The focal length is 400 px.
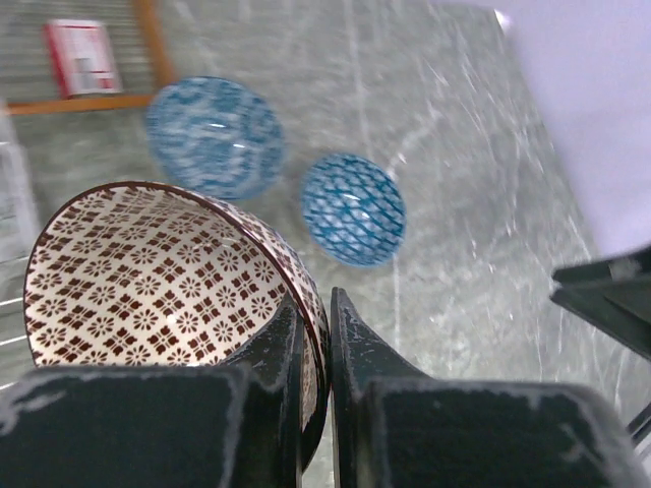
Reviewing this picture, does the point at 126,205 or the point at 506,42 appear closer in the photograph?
the point at 126,205

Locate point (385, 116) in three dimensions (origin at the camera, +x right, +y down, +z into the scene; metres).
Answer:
(0.078, -0.170, 0.516)

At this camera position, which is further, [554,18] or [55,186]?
[554,18]

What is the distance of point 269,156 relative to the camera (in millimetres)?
380

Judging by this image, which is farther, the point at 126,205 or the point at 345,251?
the point at 345,251

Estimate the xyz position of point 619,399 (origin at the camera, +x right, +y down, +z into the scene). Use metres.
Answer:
(0.430, 0.222, 0.573)

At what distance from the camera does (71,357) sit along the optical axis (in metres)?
0.15

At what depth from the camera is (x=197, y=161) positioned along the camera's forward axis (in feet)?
1.24

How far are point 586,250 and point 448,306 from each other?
0.33m

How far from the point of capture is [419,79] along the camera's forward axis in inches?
22.28

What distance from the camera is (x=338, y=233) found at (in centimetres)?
41.6

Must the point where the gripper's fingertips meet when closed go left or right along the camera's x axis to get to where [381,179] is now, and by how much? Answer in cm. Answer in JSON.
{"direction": "right", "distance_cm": 5.8}

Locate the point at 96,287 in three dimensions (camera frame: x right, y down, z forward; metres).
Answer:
(-0.090, 0.016, 0.155)

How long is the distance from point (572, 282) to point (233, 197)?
1.097 feet

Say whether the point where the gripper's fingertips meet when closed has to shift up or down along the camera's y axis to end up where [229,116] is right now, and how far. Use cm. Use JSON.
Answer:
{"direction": "up", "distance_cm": 14.6}

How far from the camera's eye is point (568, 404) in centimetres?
3.3

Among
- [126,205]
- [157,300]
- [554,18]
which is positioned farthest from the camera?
[554,18]

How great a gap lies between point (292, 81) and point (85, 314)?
384mm

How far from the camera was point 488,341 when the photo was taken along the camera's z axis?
1.611 feet

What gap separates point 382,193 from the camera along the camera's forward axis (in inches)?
16.59

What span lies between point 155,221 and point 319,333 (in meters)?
0.08

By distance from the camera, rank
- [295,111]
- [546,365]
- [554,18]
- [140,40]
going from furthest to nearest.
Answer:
[554,18] → [546,365] → [295,111] → [140,40]

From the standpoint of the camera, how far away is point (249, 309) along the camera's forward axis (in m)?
0.12

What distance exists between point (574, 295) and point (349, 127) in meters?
0.30

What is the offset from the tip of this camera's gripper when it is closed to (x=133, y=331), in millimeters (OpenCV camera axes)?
(-81, 17, 17)

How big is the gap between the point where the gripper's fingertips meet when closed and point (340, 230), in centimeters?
27.5

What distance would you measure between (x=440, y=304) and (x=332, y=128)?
246 mm
